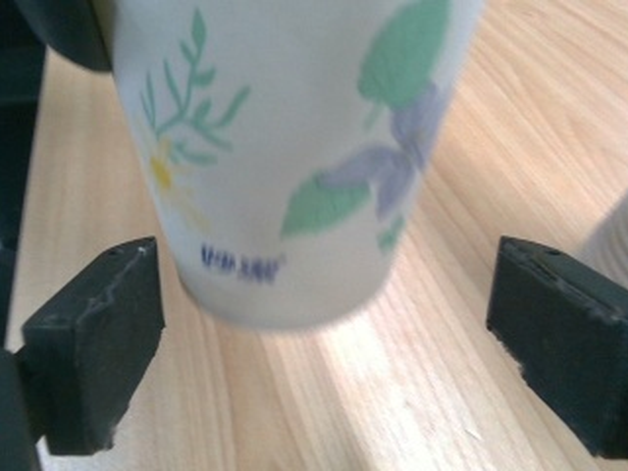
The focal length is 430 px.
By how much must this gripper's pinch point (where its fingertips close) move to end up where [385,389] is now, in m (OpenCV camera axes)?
(0.026, 0.055, 0.058)

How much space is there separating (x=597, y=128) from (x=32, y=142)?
16.45 inches

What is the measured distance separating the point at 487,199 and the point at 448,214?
0.026m

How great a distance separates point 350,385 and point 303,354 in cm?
2.3

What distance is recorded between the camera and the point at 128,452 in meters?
0.153

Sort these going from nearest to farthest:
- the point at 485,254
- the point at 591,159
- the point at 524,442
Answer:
the point at 524,442, the point at 485,254, the point at 591,159

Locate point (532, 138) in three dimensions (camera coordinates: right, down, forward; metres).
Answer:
(0.134, -0.060, 0.270)

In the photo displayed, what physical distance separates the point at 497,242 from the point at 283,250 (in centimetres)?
16.8

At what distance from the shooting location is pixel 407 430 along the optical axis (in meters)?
0.162

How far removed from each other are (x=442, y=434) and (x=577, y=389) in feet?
0.326

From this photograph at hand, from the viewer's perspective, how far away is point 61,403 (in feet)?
0.207

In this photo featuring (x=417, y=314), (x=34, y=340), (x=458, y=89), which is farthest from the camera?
(x=458, y=89)

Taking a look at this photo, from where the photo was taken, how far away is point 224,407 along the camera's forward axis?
16.4cm

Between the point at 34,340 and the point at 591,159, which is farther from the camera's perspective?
the point at 591,159

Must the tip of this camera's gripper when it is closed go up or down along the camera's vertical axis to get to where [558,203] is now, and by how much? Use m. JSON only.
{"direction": "up", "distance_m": 0.024}

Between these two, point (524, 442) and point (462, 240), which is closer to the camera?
point (524, 442)

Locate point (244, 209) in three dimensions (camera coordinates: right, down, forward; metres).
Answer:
(-0.012, -0.005, 0.075)

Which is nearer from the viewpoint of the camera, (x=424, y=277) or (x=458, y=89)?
(x=424, y=277)

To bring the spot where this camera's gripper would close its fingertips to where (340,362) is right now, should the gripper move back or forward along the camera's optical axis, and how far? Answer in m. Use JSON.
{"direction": "forward", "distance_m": 0.064}

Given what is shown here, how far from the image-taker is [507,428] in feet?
0.536

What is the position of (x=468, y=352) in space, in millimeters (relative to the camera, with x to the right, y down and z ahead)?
(64, 49, 182)

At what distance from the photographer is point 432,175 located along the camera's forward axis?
247 millimetres

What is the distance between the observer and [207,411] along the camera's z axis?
6.42 inches

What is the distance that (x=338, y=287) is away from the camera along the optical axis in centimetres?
9.2

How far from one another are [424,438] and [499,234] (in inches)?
4.37

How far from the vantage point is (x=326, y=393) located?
16.9 cm

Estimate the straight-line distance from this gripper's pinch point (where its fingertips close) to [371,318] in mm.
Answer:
86
